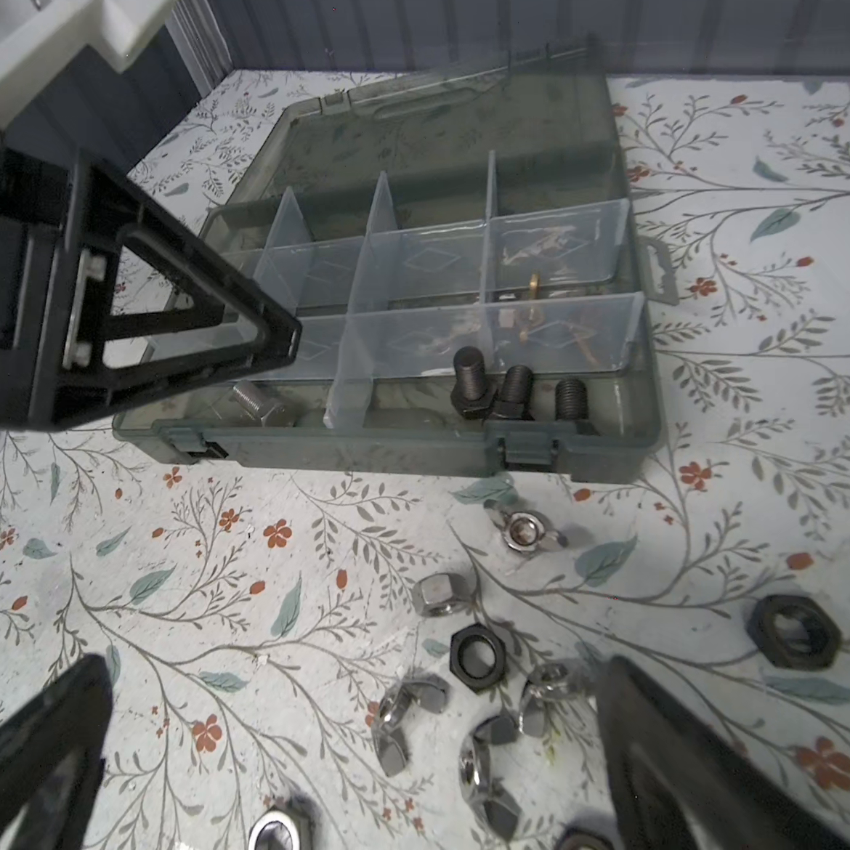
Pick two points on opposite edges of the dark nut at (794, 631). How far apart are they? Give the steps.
Physical size ≈ 2.7 cm
Edges: (767, 659), (820, 606)
Apparent size = √((820 − 767)² + (659 − 606)²) = 75 px
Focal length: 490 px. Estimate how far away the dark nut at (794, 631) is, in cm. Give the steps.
Depth = focal length × physical size / apparent size = 490 × 2.7 / 75 = 17.6 cm
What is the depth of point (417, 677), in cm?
22.6
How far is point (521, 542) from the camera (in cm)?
24.0
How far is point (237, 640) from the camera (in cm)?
25.9
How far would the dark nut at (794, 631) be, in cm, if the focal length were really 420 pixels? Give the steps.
Depth = focal length × physical size / apparent size = 420 × 2.7 / 75 = 15.1 cm
